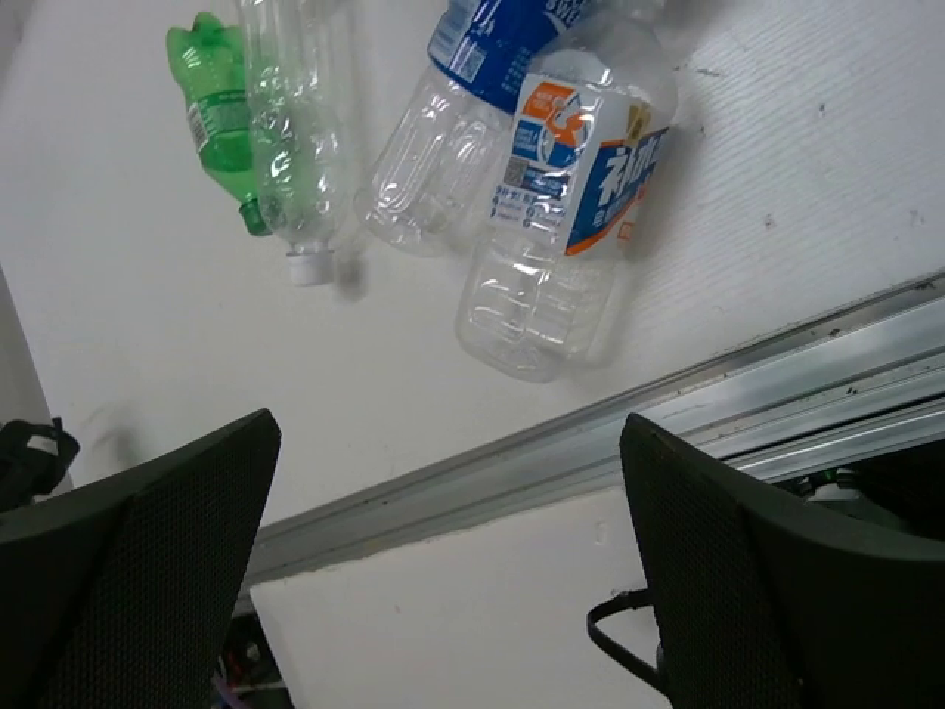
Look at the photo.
If the white cap located at (310, 269) is to end up where the labelled bottle located at (598, 92) is now, must it go right or left in the camera view?
a) right
b) left
a
Panning a tight window horizontally from the white cap located at (310, 269) toward the labelled bottle located at (598, 92): is that a pan to the right or left?
a) right
b) left
a
If the robot kept only the right half of the image, would the green bottle located at (204, 55) still be visible?
a) yes
b) no
b
In a Cartesian frame with y pointing up over the image, would subtracting the y of the white cap located at (310, 269) from the y of the green bottle located at (204, 55) give a negative or positive number?
a) positive
b) negative
a
Suppose the gripper picks items starting from the bottom of the frame and working up. Which of the white cap located at (310, 269) or the labelled bottle located at (598, 92) does it pick second?
a) the labelled bottle
b) the white cap
a
